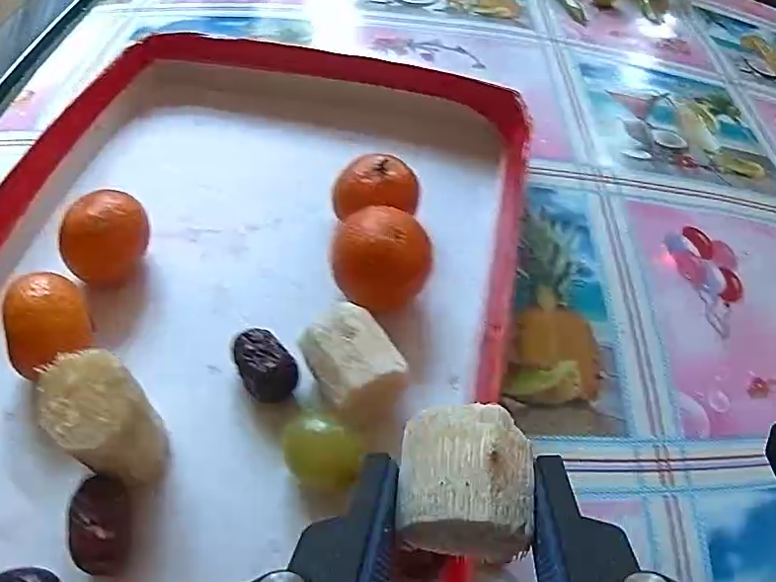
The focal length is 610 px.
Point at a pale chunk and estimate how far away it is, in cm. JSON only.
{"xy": [467, 468], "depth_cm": 10.6}
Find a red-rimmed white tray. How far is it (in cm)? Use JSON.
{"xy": [231, 138], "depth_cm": 25.0}
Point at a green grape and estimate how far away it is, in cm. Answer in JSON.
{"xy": [324, 456], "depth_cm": 15.7}
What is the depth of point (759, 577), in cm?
17.5
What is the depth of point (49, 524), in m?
0.142
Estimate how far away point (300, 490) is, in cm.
16.7
